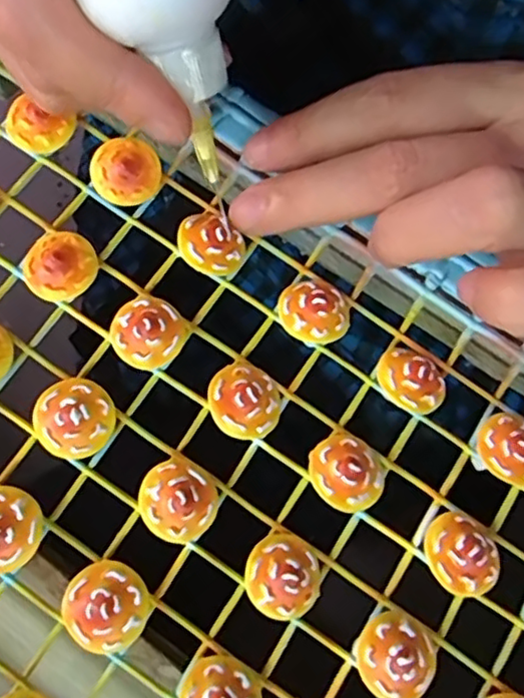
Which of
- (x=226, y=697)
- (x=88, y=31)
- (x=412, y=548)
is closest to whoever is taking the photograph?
(x=88, y=31)

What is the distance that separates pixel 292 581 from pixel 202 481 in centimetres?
3.2

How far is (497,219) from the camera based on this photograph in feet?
0.445

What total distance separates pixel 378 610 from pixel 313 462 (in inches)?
1.59

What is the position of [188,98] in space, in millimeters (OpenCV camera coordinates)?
(-17, -57, 142)

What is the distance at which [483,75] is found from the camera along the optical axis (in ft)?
0.528

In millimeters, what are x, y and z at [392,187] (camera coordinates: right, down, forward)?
(31, -39, 156)

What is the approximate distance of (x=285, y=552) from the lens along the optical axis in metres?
0.161

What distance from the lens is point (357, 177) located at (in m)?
0.160

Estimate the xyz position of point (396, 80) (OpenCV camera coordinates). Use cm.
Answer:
(3.4, -6.8, 16.1)

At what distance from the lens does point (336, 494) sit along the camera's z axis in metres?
0.164

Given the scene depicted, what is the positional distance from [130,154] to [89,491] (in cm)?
9.3

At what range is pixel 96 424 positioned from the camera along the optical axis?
0.160 m

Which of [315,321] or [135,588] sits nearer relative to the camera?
[135,588]

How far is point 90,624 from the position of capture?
0.484 feet

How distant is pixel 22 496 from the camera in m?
0.153

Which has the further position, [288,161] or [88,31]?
[288,161]

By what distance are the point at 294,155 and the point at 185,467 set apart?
0.090 m

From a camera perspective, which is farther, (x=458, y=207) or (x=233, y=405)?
(x=233, y=405)

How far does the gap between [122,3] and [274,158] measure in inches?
2.64

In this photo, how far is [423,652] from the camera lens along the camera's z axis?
161 millimetres

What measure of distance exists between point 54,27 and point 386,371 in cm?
11.6

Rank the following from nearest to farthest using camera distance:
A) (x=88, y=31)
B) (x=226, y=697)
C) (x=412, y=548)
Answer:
(x=88, y=31)
(x=226, y=697)
(x=412, y=548)
